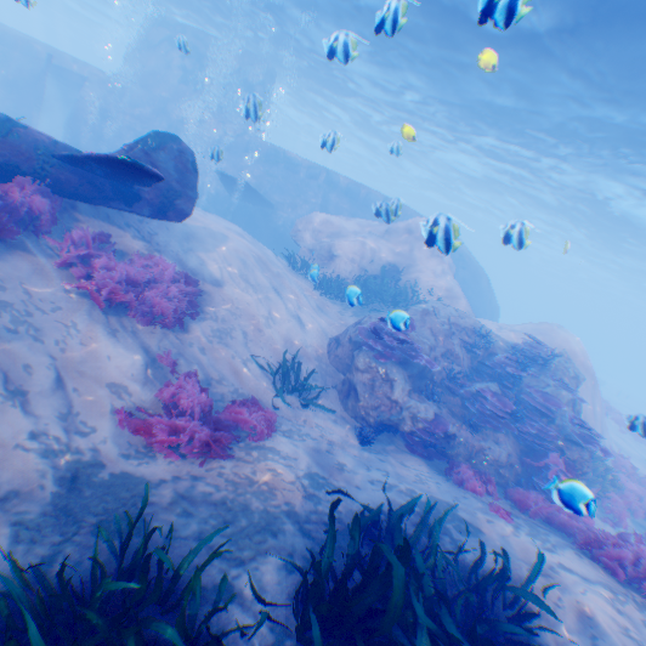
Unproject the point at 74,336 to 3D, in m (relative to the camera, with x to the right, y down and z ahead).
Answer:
(-4.13, 0.23, 6.26)

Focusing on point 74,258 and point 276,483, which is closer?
point 276,483

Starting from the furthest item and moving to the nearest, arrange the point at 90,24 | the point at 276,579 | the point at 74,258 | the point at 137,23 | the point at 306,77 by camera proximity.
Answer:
the point at 90,24
the point at 137,23
the point at 306,77
the point at 74,258
the point at 276,579

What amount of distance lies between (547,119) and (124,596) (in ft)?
77.7

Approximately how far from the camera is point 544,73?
15506 mm

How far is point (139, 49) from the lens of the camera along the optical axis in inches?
946

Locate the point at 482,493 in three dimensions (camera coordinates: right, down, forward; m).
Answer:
(3.33, 3.57, 8.50)

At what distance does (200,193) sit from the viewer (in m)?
22.6

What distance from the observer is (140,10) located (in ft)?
105

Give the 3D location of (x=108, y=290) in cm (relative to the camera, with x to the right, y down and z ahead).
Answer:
(-401, -61, 705)

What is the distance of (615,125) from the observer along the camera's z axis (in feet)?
55.9

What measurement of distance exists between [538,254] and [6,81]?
71.1 metres

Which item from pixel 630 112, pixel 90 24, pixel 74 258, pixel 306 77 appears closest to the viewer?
pixel 74 258

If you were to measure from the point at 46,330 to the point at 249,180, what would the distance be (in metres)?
19.2

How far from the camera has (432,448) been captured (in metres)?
9.97

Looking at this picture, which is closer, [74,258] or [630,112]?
[74,258]

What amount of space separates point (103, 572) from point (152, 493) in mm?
1576

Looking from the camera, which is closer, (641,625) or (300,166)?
(641,625)

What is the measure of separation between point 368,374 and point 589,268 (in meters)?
60.6

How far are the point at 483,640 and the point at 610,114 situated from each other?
19.9 meters

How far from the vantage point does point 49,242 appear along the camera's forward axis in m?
6.94

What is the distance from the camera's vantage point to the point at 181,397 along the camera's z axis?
6.58 m

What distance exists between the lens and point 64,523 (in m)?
4.18
